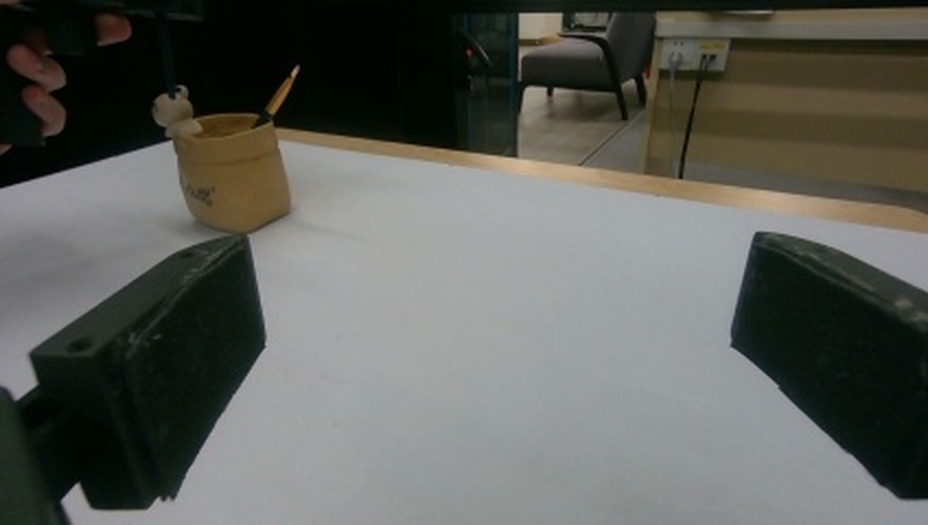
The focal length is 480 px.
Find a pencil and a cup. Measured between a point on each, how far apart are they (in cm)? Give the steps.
Pencil: pixel (265, 117), depth ≈ 36.1 cm
Cup: pixel (230, 162), depth ≈ 34.5 cm
Gap across the image ≈ 4.3 cm
Depth gap = 36.1 - 34.5 = 1.6 cm
Distance = √(gap across the image² + depth gap²) = √(4.3² + 1.6²) = 4.6 cm
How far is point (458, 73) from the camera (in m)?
1.56
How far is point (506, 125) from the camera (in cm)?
210.7
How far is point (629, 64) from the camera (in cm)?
330.6
